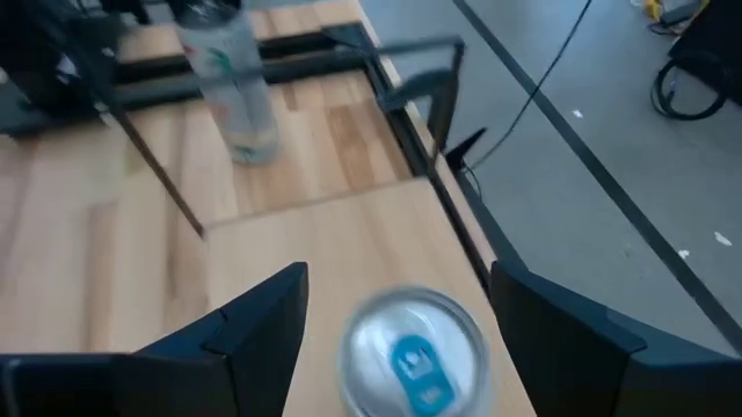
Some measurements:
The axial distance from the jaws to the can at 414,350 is 0.7 cm.
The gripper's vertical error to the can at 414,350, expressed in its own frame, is 3.4 cm down.
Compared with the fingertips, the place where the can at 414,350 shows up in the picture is lower.
